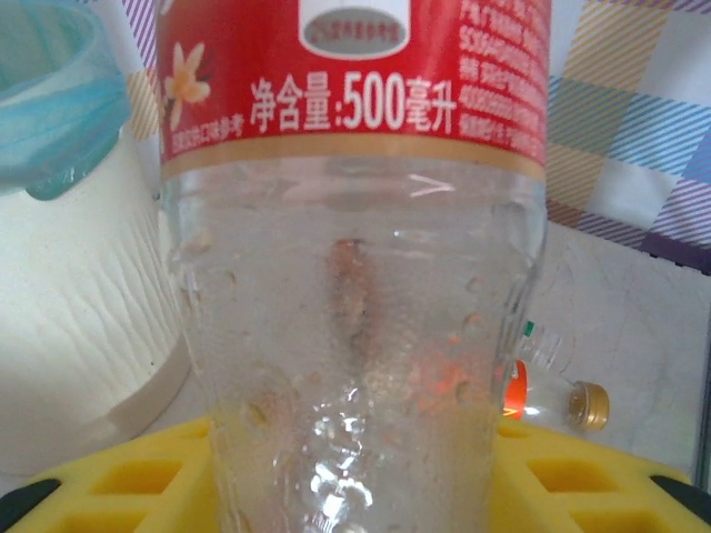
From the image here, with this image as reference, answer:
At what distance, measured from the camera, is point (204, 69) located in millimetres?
63

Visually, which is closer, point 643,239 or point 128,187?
point 128,187

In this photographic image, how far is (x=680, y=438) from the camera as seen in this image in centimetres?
38.2

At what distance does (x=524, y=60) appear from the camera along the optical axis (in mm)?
69

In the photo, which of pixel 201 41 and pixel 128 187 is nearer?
pixel 201 41

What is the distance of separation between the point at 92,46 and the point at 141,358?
0.227 m

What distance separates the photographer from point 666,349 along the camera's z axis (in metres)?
0.450

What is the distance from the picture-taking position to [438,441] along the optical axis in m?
0.063

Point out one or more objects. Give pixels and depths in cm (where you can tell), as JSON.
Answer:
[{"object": "clear plastic bottle", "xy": [357, 290]}, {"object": "bin", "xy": [79, 300], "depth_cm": 27.6}]

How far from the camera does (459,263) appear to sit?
0.217ft

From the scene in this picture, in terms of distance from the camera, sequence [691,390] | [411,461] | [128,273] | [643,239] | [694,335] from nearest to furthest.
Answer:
[411,461]
[128,273]
[691,390]
[694,335]
[643,239]

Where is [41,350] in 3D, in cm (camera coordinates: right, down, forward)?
(-19.4, 5.2, 27.2)

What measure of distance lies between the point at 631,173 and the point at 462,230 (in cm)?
63.6

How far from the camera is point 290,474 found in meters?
0.061

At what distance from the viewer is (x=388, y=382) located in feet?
0.202

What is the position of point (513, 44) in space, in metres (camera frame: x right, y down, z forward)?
(0.025, -0.034, 0.067)

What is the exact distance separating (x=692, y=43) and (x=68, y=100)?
59.2cm

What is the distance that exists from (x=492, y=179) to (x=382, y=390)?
0.119 feet
